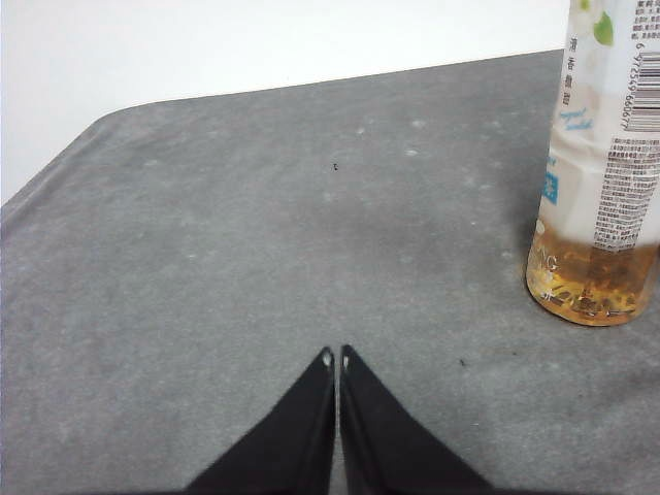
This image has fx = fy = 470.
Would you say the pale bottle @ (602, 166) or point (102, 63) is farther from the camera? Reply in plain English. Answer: Looking at the pale bottle @ (602, 166) and point (102, 63), the one further back is point (102, 63).
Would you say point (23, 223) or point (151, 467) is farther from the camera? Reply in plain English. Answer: Looking at point (23, 223) and point (151, 467), the one further back is point (23, 223).
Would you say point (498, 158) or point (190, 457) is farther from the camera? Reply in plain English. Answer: Looking at point (498, 158) and point (190, 457), the one further back is point (498, 158).
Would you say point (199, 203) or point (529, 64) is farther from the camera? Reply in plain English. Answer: Looking at point (199, 203) and point (529, 64), the one further back is point (529, 64).
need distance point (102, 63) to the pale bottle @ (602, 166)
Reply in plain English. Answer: The Euclidean distance from point (102, 63) to the pale bottle @ (602, 166) measures 0.662 m.
